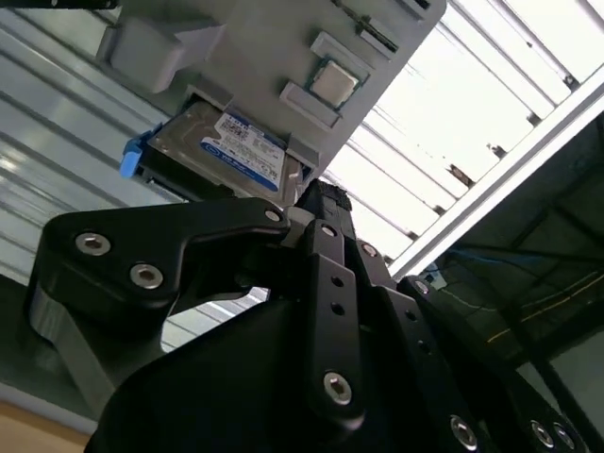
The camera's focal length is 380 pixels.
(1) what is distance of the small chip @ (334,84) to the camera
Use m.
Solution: Along the camera's viewing axis, the small chip @ (334,84) is 0.317 metres out.
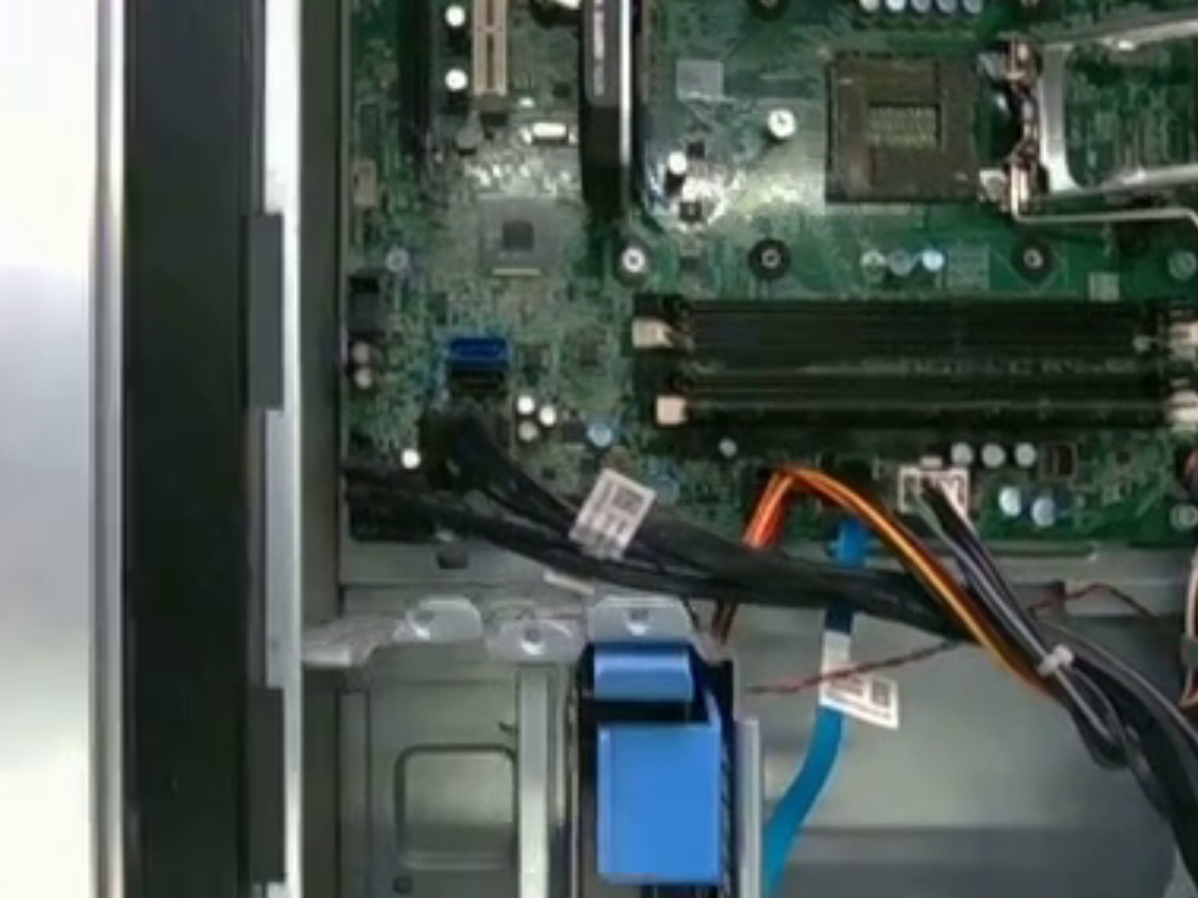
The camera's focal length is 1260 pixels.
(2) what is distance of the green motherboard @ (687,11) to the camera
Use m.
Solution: Along the camera's viewing axis, the green motherboard @ (687,11) is 0.356 metres out.
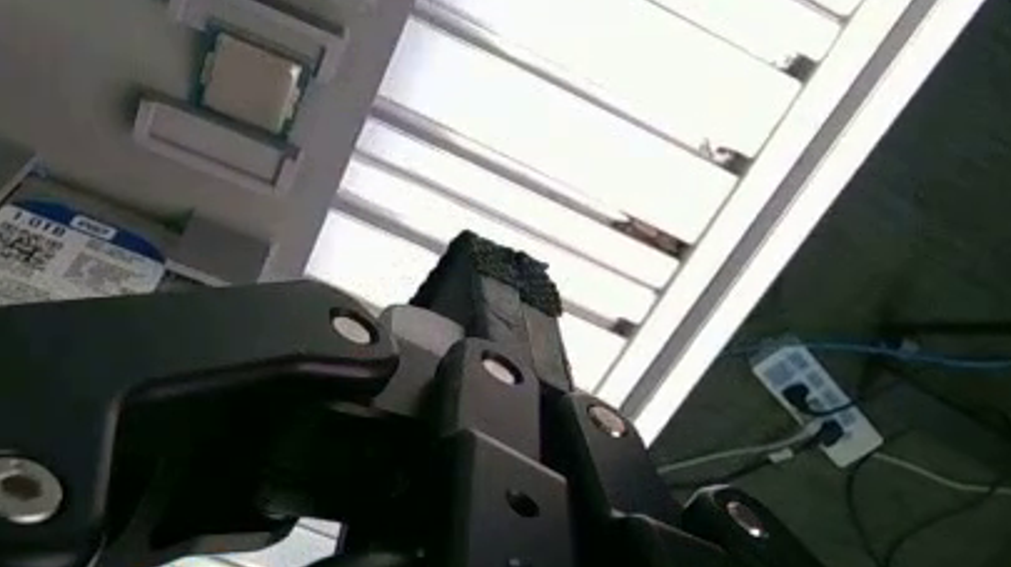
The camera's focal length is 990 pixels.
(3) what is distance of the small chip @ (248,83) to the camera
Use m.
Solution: Along the camera's viewing axis, the small chip @ (248,83) is 0.343 metres out.
